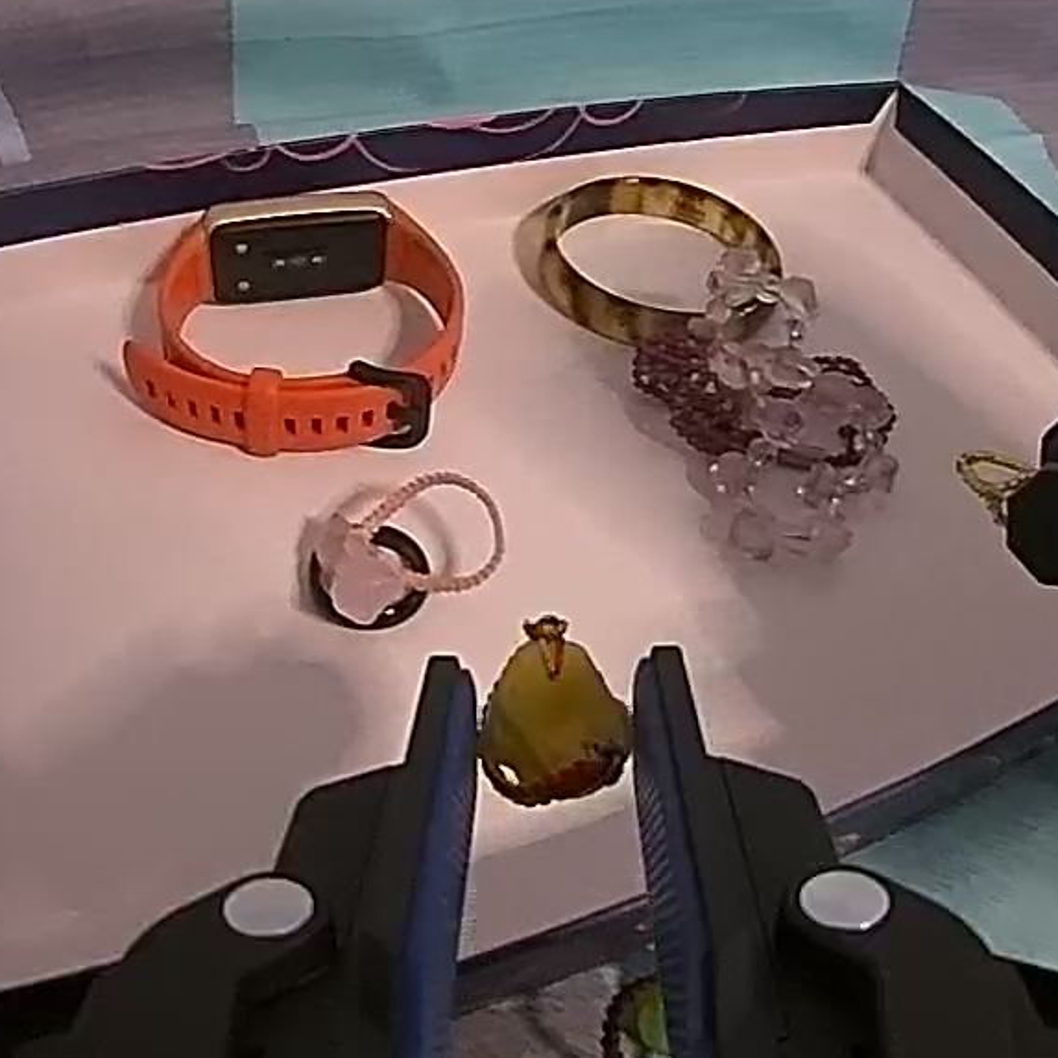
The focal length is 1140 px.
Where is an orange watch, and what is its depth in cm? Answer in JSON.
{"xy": [325, 244], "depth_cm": 25.2}
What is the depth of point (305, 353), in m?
0.25
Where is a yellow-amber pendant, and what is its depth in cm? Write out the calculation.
Position in the image: (551, 745)
Edges: (504, 667), (589, 792)
Size in pixels = sqrt((589 - 504)^2 + (792 - 667)^2) = 151 px
Physical size ≈ 1.7 cm
Distance = focal length * physical size / size in pixels = 1140 * 1.7 / 151 = 12.8 cm
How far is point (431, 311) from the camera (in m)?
0.26
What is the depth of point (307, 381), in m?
0.22
